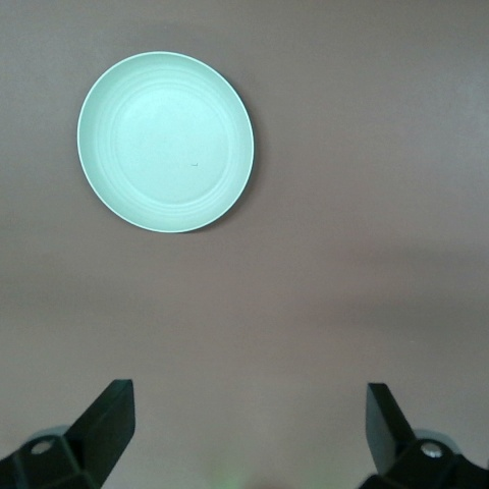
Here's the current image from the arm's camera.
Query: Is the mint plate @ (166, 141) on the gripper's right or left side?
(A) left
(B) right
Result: A
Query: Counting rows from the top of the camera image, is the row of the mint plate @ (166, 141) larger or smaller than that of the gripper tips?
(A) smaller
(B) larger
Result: A
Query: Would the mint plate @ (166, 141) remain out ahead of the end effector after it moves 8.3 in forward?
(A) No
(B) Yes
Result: B
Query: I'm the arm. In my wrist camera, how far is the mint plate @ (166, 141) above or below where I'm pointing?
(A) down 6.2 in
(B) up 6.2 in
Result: B
